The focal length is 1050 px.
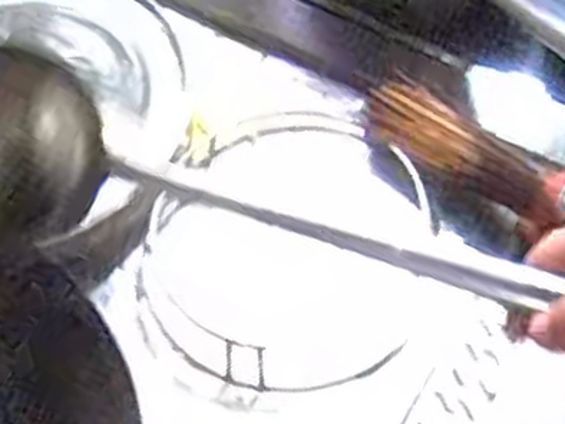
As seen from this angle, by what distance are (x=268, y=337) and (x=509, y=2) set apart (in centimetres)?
33.2

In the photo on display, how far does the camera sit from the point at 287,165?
0.972m

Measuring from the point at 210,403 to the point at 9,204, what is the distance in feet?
0.869

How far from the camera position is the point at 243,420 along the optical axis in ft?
2.760

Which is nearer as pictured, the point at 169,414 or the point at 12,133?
the point at 12,133

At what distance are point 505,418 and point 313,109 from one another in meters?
0.352

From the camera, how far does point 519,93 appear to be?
96.4 cm

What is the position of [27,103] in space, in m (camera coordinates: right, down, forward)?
(-0.152, -0.066, 0.645)

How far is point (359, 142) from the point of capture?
970mm

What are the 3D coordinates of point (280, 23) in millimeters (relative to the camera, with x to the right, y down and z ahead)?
(-2, -186, 1029)

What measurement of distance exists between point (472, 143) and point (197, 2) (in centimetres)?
34.4

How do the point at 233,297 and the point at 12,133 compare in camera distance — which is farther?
the point at 233,297

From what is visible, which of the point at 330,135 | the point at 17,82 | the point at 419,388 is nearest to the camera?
the point at 17,82

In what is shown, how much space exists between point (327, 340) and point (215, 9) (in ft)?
1.243

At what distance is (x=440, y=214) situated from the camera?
90.7 cm

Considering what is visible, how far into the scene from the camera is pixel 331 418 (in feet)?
2.752

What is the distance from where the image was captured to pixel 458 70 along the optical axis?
0.997 meters

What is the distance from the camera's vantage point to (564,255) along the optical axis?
507 millimetres

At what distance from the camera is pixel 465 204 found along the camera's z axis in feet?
2.961

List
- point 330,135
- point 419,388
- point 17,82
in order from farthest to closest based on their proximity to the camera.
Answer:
point 330,135
point 419,388
point 17,82

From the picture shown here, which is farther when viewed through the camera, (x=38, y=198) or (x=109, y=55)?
(x=109, y=55)

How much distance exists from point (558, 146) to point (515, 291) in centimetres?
45.4

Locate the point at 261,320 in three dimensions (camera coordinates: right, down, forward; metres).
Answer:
(-0.016, 0.088, 0.872)
